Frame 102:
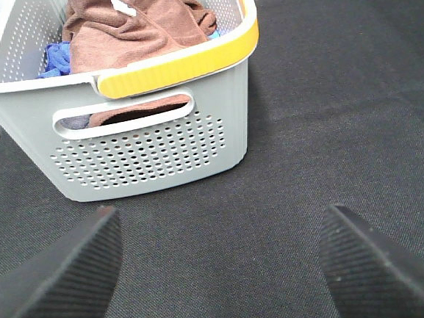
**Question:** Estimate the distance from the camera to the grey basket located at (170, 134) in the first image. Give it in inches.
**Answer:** About 14.0 inches

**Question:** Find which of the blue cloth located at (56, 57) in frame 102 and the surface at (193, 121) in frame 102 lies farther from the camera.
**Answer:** The blue cloth located at (56, 57) in frame 102

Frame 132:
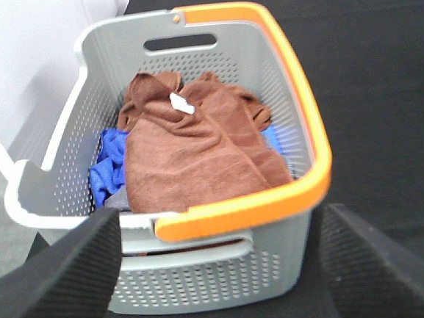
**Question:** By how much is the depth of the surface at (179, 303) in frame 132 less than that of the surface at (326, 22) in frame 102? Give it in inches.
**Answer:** 8.8 inches

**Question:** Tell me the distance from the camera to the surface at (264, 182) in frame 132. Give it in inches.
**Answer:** About 15.4 inches

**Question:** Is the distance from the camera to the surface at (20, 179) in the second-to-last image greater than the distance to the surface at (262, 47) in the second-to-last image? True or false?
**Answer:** False

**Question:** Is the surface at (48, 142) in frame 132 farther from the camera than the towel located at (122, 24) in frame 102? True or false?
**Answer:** True

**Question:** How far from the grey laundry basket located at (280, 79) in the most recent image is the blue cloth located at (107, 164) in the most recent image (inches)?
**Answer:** About 9.6 inches

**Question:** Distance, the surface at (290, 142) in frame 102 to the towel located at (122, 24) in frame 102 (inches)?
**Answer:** About 10.6 inches

